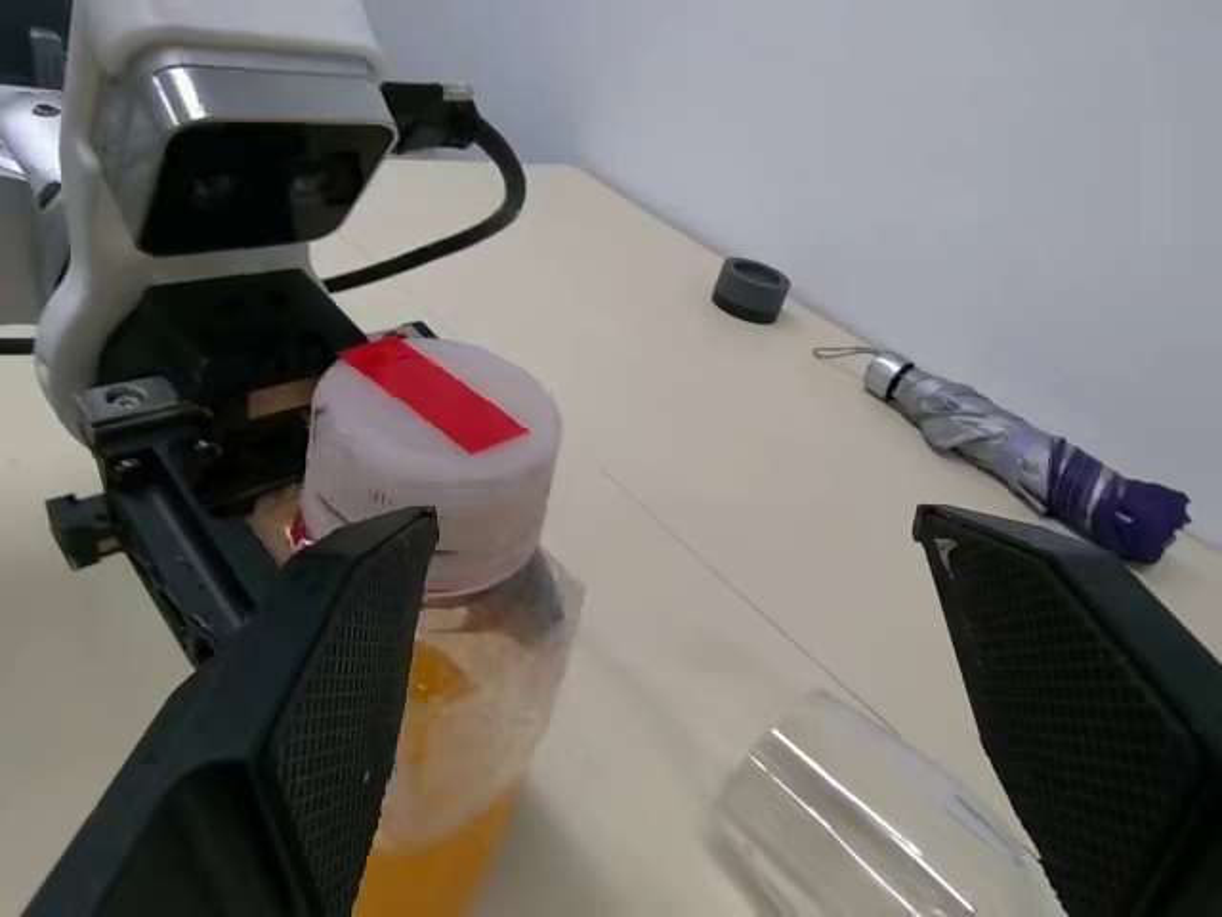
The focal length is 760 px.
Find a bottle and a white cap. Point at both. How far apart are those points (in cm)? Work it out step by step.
Bottle: pixel (440, 425), depth ~ 12.0 cm
White cap: pixel (379, 459), depth ~ 11.2 cm
Gap across the image ~ 0.9 cm
Depth gap = 12.0 - 11.2 = 0.8 cm
Straight-line distance = sqrt(gap across the image**2 + depth gap**2) = sqrt(0.9**2 + 0.8**2) = 1.2 cm
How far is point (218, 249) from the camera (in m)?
0.146
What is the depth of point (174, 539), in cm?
13.0
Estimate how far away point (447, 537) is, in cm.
11.7
